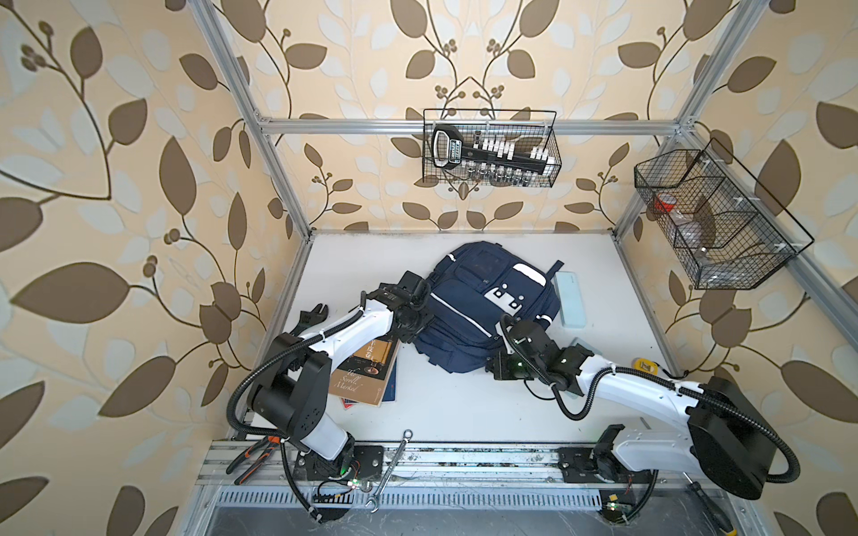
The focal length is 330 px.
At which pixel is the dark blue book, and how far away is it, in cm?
(390, 388), 85.1 cm
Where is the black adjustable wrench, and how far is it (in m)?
(318, 315), 0.999 m
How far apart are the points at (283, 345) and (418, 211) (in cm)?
80.5
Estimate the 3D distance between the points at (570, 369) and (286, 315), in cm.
84.1
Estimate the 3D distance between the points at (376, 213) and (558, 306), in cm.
70.1
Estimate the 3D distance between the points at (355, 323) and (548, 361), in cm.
38.7
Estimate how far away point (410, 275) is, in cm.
72.5
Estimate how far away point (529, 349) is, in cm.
66.7
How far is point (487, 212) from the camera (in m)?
1.203
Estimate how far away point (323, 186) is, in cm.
112.3
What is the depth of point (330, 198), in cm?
115.3
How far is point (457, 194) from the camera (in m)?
1.141
